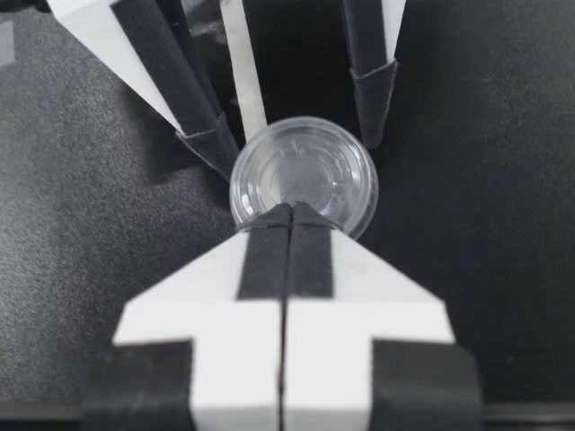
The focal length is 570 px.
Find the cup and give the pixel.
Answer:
(305, 171)

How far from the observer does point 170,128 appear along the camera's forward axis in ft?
0.734

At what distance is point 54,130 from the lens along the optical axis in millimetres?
233

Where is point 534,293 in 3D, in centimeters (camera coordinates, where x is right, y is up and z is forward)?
(8.1, -2.3, 18.6)

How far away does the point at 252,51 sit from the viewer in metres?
0.225

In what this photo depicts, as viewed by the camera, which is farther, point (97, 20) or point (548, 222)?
point (548, 222)

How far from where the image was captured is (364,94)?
17.5 centimetres

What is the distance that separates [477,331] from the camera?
7.32 inches

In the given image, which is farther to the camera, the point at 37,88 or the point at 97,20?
the point at 37,88

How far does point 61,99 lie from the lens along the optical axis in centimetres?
23.6

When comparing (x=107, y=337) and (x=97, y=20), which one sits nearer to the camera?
(x=97, y=20)

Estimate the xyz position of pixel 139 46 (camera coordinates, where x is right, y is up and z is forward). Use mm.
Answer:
(-37, 45, 144)

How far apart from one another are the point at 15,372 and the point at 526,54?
0.722 ft

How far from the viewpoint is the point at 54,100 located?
0.777 ft

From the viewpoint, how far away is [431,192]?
0.656 feet

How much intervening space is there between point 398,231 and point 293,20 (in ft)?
0.309

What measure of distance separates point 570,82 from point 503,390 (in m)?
0.109

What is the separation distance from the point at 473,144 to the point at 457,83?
24 mm
